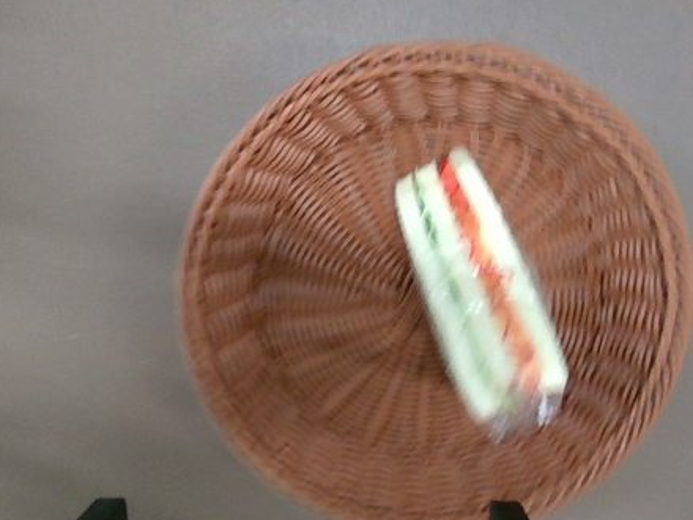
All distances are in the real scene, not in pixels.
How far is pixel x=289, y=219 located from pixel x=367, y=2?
About 0.137 m.
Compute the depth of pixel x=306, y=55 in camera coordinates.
Close to 0.383 m.
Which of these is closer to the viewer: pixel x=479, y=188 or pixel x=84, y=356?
Pixel x=479, y=188 is the nearer one.
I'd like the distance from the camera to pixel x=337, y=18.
Around 0.377 m.
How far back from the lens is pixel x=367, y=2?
Somewhere near 0.375 m.
